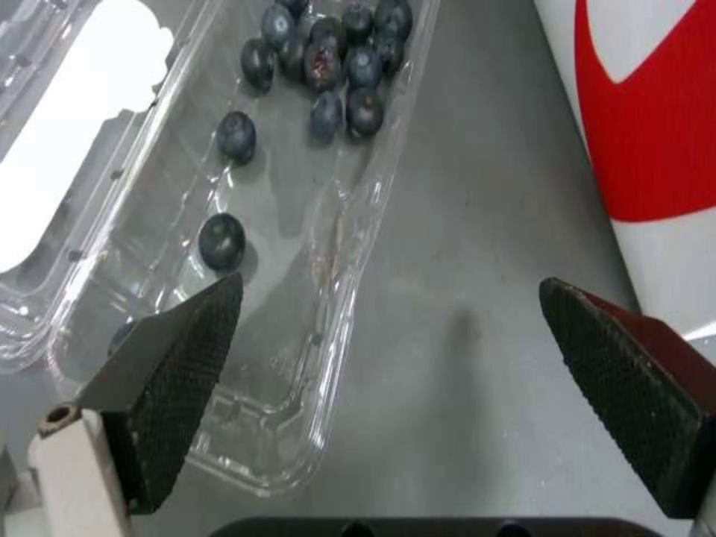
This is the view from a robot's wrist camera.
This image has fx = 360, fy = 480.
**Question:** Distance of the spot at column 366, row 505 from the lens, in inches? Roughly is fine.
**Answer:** 5 in

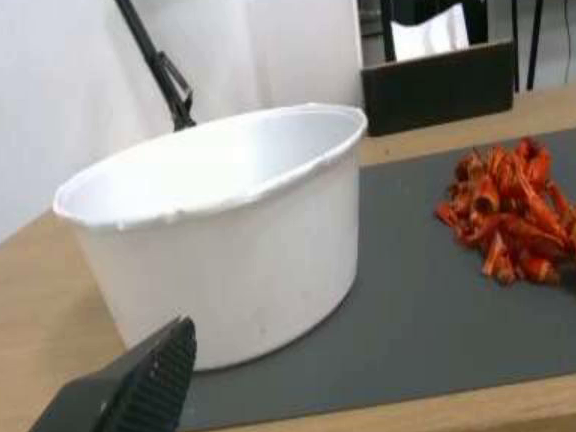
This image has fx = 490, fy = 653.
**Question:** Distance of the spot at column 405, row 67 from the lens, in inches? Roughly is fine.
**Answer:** 28 in

